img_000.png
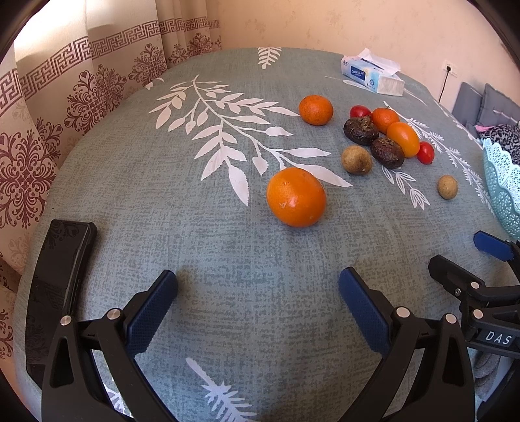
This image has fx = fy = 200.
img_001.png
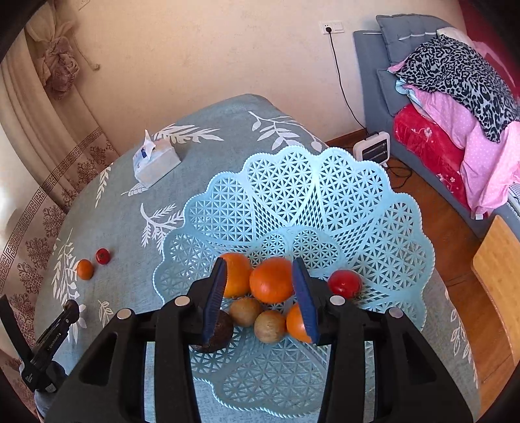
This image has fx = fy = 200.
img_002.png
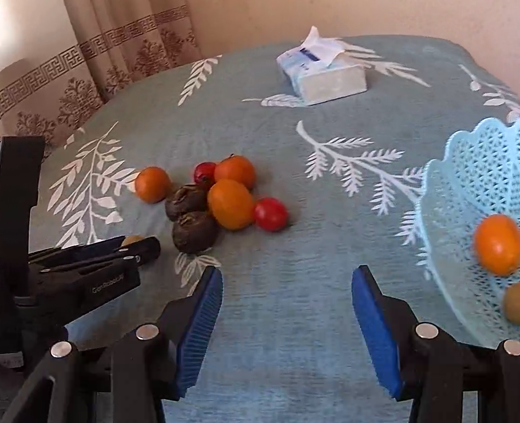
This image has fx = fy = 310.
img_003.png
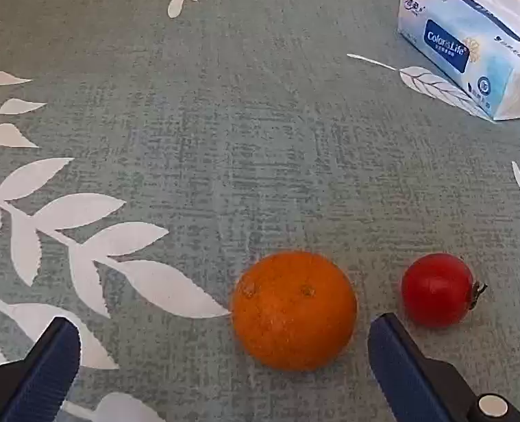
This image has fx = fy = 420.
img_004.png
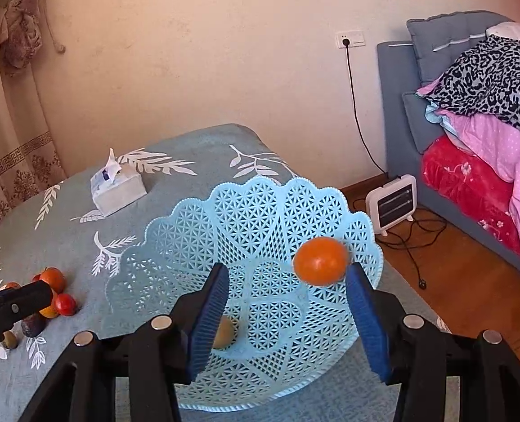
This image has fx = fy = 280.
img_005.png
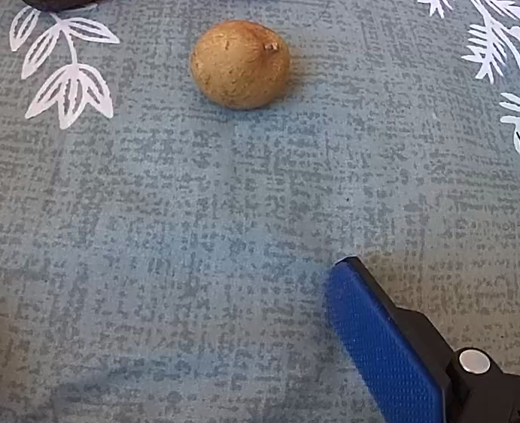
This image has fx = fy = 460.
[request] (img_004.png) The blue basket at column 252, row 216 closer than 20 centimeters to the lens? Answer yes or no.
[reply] no
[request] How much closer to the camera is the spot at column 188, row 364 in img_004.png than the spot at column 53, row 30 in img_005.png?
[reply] 7.4 centimeters
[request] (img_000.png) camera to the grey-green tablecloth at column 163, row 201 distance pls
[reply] 14.5 centimeters
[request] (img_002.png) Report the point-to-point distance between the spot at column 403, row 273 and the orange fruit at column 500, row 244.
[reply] 6.7 centimeters
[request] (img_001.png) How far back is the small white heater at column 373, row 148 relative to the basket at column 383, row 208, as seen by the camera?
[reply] 89.9 centimeters
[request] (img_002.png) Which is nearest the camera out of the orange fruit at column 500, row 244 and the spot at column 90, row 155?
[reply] the orange fruit at column 500, row 244
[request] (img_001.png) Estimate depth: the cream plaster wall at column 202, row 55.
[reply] 78.7 centimeters
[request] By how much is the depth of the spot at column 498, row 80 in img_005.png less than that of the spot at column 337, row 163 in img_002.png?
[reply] 11.5 centimeters
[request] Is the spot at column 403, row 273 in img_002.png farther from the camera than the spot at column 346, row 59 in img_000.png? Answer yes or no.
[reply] no
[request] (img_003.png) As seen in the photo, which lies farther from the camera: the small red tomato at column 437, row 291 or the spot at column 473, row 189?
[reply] the spot at column 473, row 189
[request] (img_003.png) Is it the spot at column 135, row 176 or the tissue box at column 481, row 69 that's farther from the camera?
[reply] the tissue box at column 481, row 69
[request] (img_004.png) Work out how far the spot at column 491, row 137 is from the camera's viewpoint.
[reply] 79.4 centimeters
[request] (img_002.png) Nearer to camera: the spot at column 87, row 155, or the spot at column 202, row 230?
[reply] the spot at column 202, row 230
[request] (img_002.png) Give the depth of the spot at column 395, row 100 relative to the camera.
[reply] 33.9 centimeters
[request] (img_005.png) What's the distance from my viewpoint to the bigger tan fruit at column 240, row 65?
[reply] 12.0 centimeters
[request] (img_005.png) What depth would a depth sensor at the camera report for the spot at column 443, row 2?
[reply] 17.9 centimeters
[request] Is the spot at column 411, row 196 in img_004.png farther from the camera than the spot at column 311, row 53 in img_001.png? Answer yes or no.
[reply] yes
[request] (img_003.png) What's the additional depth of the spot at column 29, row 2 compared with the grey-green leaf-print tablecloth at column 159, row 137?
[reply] 8.1 centimeters
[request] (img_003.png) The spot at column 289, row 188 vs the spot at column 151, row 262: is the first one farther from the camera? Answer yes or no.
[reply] yes
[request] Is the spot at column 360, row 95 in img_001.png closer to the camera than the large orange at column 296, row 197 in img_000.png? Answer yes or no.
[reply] no
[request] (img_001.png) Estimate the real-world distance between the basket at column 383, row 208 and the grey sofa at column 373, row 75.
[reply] 136.3 centimeters
